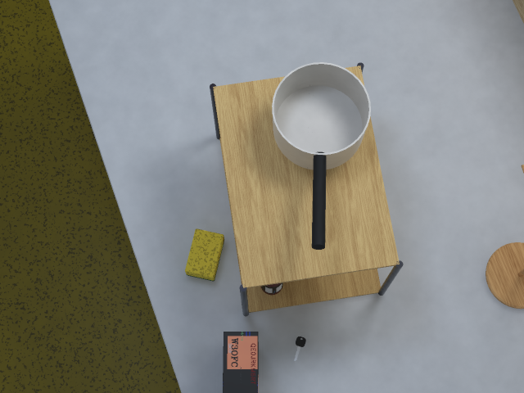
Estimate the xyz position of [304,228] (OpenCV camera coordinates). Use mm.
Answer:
(74, 55, 1706)

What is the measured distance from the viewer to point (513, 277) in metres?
1.95

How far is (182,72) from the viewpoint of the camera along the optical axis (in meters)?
2.08

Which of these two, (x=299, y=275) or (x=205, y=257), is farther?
(x=205, y=257)

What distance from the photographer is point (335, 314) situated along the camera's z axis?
1.94 metres

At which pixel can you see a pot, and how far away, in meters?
(320, 124), 1.756 meters

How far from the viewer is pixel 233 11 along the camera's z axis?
2.12 meters

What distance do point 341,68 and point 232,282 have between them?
52.0 centimetres

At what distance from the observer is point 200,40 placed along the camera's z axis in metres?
2.10

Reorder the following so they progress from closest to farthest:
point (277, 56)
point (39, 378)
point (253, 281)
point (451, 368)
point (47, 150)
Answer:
point (253, 281)
point (451, 368)
point (277, 56)
point (39, 378)
point (47, 150)

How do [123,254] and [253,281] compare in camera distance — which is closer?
[253,281]

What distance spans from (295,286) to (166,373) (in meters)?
0.82

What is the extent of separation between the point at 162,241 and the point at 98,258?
796mm

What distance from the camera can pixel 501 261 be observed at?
1.95m

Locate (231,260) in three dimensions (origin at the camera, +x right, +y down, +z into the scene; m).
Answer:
(-0.062, 0.130, 1.970)

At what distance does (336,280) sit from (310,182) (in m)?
0.30

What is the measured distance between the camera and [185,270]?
192.7cm

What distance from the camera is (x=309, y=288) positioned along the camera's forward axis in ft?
6.38
